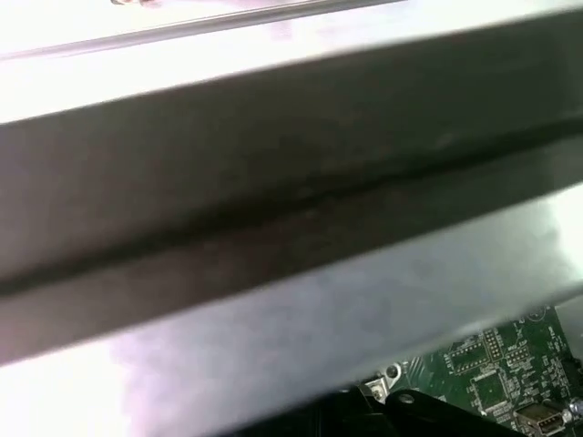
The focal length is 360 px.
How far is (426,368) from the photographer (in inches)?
6.81

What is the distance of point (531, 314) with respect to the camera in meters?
0.186

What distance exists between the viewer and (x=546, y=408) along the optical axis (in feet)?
0.565

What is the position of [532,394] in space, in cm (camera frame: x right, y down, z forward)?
(12.1, 8.6, 17.9)

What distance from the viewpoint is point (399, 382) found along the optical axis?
6.69 inches

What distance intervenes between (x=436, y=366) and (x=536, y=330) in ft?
0.195

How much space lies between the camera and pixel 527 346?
18.3 cm

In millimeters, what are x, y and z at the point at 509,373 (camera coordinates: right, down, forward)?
(110, 75, 179)

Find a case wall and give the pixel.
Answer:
[291, 199]

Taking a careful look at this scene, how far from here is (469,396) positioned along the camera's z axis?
174mm

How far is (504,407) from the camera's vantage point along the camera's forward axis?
0.176 meters

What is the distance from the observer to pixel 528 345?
0.183 metres
